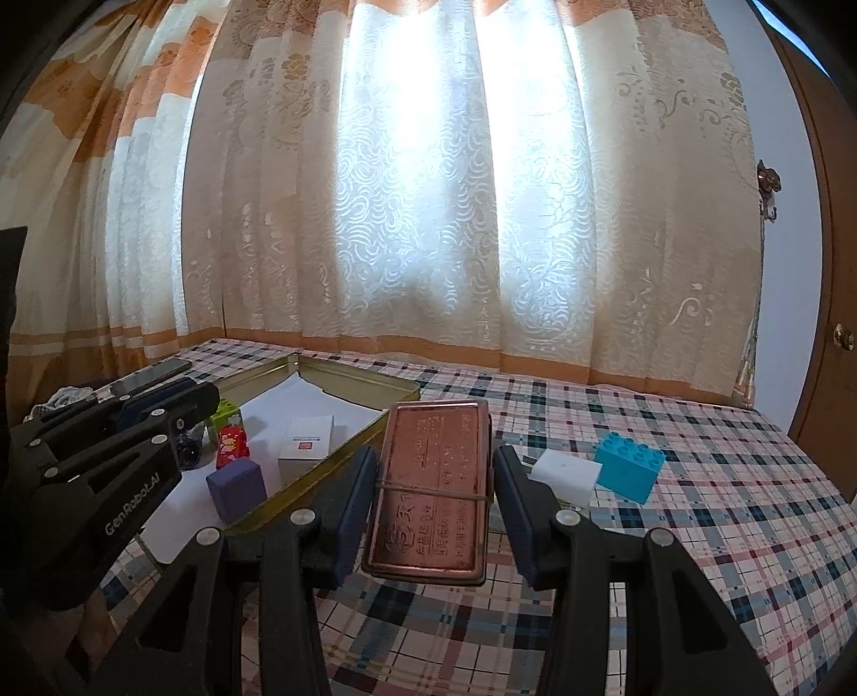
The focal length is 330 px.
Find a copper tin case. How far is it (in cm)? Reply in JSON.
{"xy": [431, 485], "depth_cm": 11.3}
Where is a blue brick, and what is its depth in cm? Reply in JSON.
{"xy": [630, 466], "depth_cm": 23.5}
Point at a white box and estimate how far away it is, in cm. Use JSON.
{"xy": [308, 447], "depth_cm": 24.9}
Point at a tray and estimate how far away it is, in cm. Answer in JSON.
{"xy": [343, 383], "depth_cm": 38.9}
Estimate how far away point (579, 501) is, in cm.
19.8
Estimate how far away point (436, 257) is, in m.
0.495
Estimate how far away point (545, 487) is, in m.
0.090
